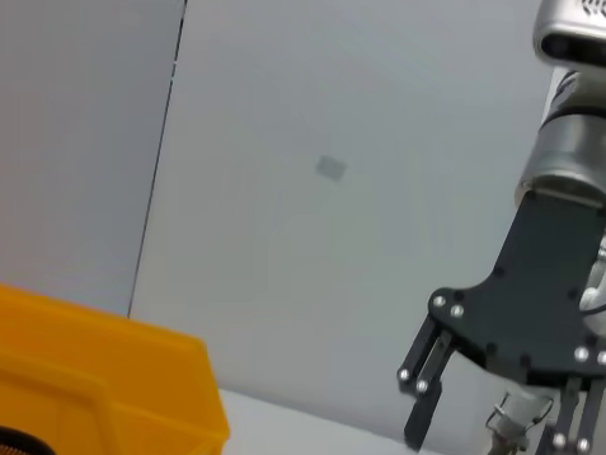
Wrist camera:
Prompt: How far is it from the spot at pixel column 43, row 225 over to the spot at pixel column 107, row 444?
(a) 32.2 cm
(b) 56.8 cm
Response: a

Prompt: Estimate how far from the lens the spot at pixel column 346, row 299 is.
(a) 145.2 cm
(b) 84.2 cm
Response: b

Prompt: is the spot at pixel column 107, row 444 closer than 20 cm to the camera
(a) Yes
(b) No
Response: b

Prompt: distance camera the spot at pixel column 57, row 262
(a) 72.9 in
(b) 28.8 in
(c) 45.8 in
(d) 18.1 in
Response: b

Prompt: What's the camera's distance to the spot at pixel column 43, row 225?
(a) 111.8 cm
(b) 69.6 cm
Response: b

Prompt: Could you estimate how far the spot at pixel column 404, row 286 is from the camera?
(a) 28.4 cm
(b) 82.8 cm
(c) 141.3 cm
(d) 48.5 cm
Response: b

